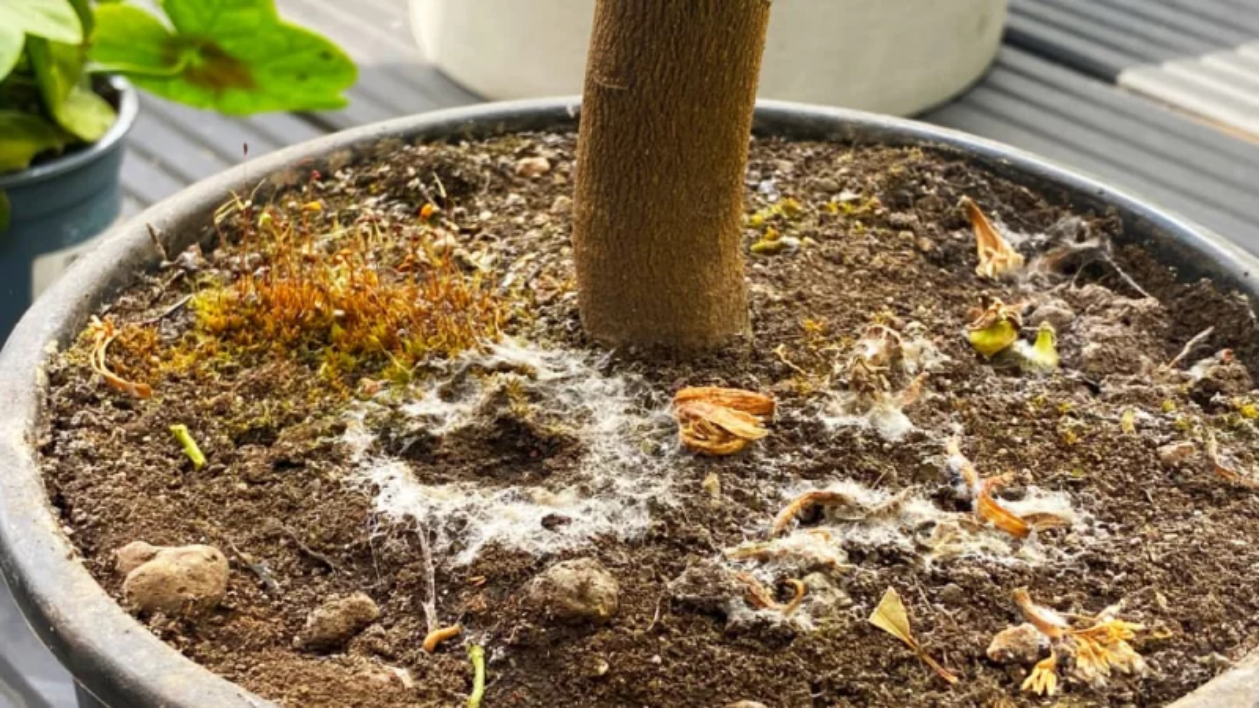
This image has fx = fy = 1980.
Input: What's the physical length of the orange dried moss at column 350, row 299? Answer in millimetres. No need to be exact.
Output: 77 mm
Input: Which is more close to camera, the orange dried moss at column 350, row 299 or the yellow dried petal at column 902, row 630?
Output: the yellow dried petal
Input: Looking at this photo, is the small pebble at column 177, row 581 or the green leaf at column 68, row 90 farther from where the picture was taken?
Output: the green leaf
